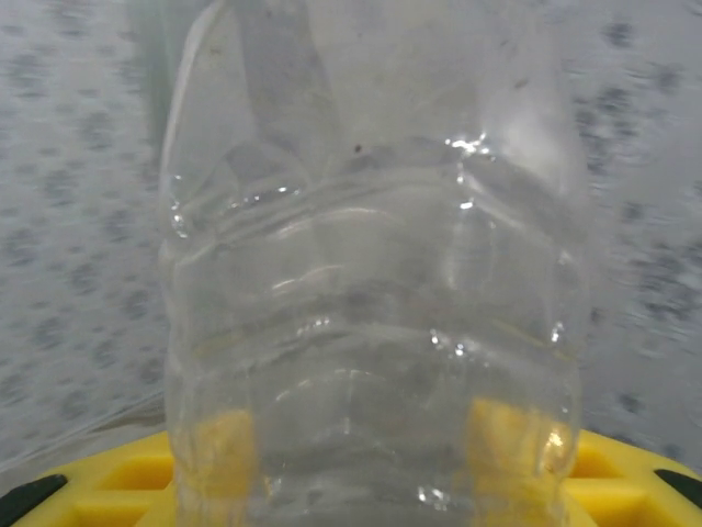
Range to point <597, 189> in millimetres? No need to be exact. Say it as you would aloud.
Two hundred thirty millimetres.
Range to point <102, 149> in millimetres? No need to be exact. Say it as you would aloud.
Five hundred fifty-four millimetres.
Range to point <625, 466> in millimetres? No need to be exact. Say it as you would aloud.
Sixty-four millimetres.
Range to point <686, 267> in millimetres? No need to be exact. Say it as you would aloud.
Two hundred eleven millimetres.
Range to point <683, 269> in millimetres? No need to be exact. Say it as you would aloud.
Two hundred twelve millimetres.
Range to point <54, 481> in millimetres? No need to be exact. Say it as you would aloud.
Sixty-three millimetres.
